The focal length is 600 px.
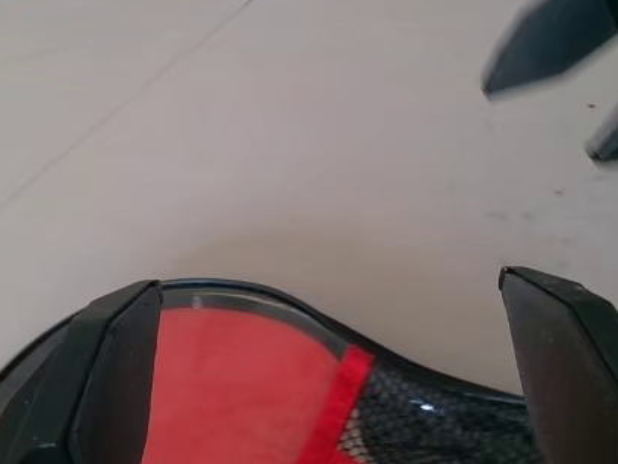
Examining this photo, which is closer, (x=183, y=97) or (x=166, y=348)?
(x=166, y=348)

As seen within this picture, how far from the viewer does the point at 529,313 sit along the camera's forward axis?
0.11 meters

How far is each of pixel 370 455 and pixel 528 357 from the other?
13.2 cm

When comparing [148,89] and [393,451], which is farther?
[148,89]

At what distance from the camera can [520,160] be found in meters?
0.39

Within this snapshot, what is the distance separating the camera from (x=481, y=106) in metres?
0.45

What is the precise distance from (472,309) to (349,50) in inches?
13.47

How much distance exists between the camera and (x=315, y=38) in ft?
1.97

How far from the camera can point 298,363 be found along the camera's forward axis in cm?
26.5

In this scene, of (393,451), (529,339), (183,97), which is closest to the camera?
(529,339)

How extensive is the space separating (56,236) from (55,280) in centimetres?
4.7

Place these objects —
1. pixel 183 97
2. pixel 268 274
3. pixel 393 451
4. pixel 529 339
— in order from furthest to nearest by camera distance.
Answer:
pixel 183 97, pixel 268 274, pixel 393 451, pixel 529 339

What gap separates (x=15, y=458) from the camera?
0.07 metres

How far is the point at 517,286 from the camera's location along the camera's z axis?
11.7 centimetres

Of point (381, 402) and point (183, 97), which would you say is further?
point (183, 97)

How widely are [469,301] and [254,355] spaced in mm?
110

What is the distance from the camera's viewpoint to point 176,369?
27.0 cm

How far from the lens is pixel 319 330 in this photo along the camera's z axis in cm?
27.8

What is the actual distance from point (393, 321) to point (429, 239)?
0.216 feet

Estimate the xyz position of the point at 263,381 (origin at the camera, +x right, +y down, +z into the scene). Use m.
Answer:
(-0.020, 0.066, 0.260)

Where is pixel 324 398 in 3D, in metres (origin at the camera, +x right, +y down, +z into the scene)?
(0.006, 0.070, 0.249)

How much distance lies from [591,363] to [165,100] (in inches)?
19.52

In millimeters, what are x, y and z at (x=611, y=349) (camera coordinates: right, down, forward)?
(45, 18, 90)
